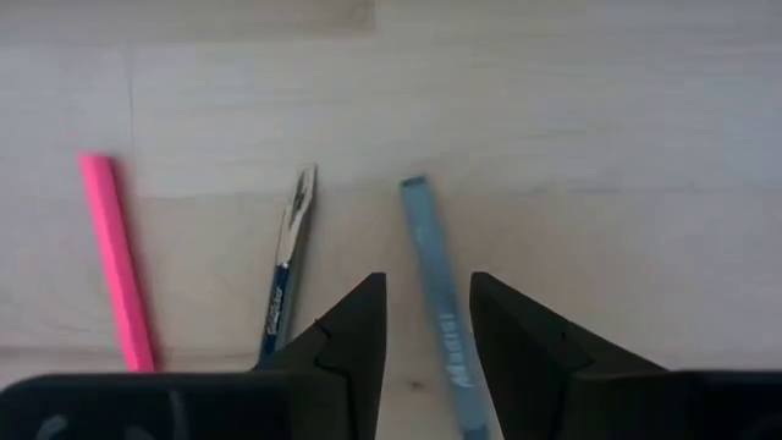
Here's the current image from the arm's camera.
### Distance and direction, both horizontal and vertical, from the gripper's aim to the pink stick at pixel column 116, row 262? A rough figure will do.
left by 9 centimeters, then up by 0 centimeters

### How far past the fingertips, in the pointing direction, is the pink stick at pixel column 116, row 262? A rough figure will do.
1 centimeter

### What is the full left/right, up/down, forward/back move of the jaws toward the dark blue pen at pixel column 287, row 262? A rough figure will do.
left by 4 centimeters, then up by 0 centimeters, then forward by 1 centimeter

### Please report the distance between the fingertips and the grey-blue stick at pixel column 430, row 281. A rough figure will do.
1 centimeter

